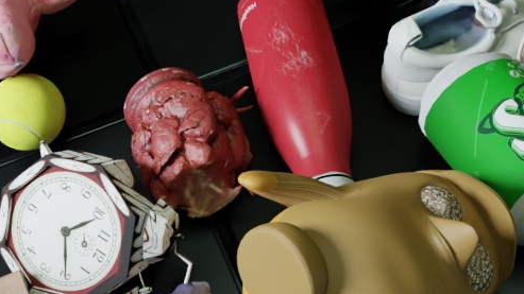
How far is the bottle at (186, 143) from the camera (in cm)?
77.2
